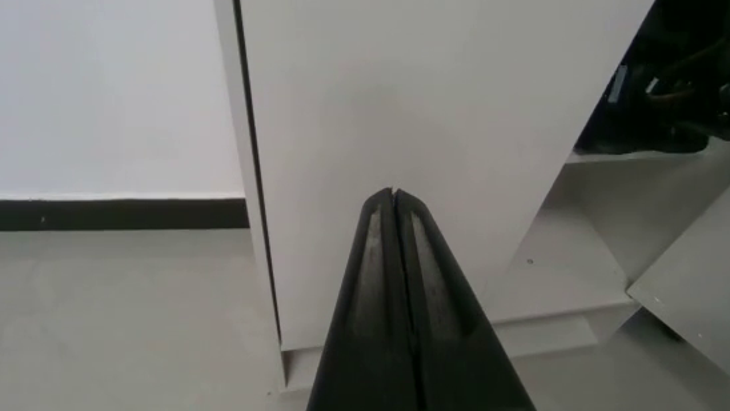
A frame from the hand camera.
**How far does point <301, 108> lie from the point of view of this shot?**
0.199 m

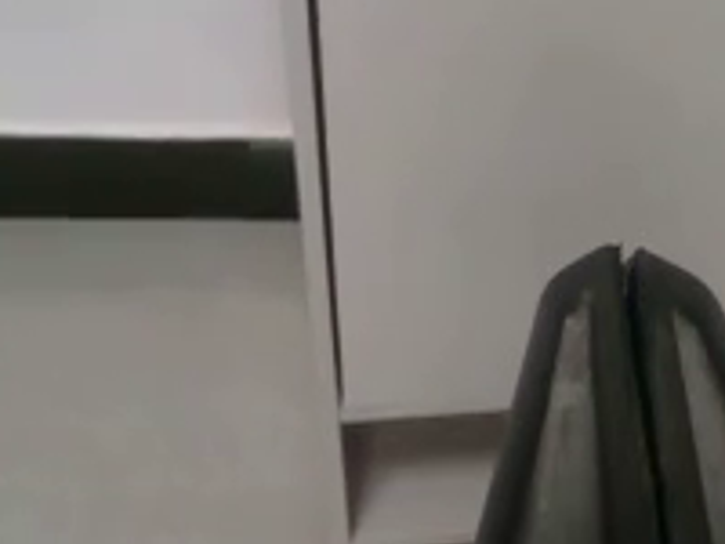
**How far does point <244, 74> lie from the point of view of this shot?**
0.680 m

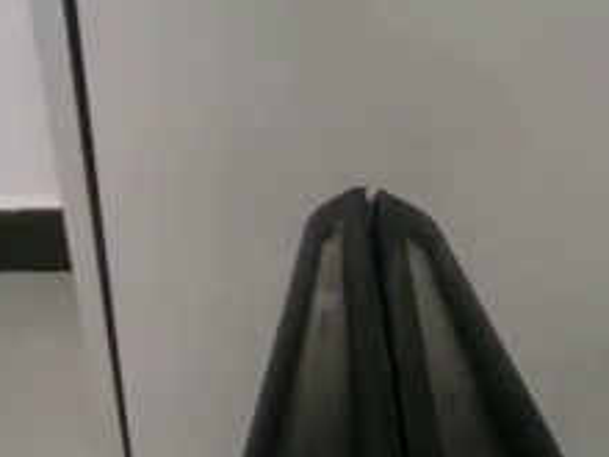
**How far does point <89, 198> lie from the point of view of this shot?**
0.231 m

